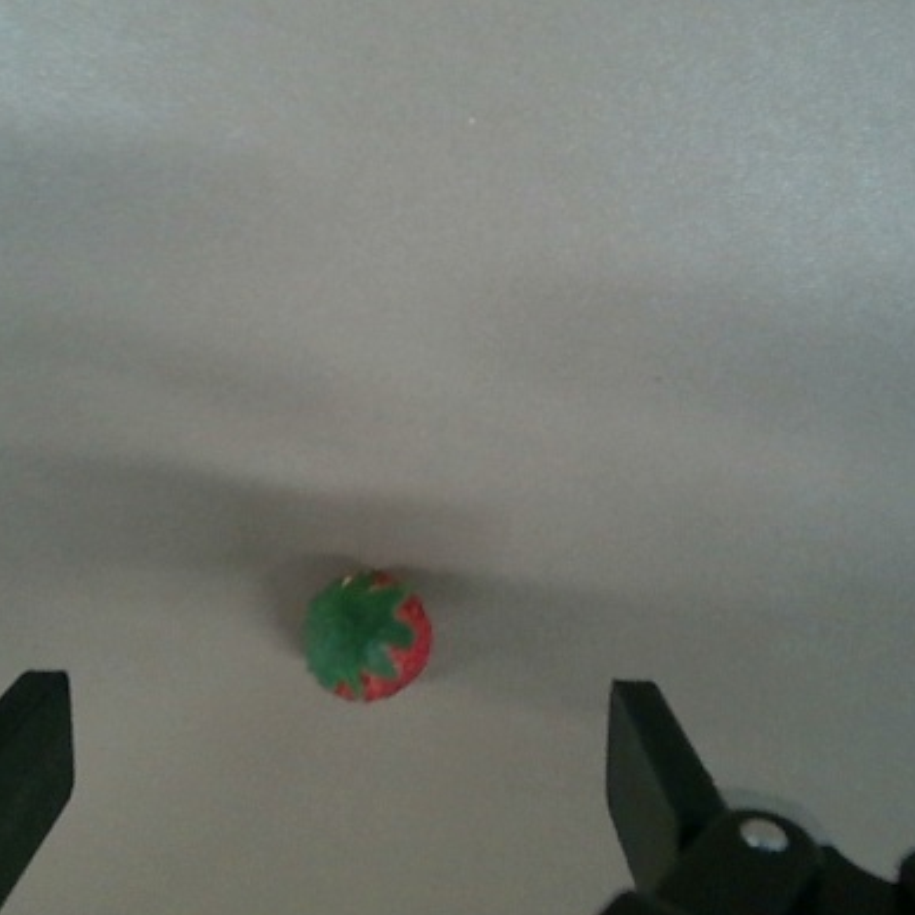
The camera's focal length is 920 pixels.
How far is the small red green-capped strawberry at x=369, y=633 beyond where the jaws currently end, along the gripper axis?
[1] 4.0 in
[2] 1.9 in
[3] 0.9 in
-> 2
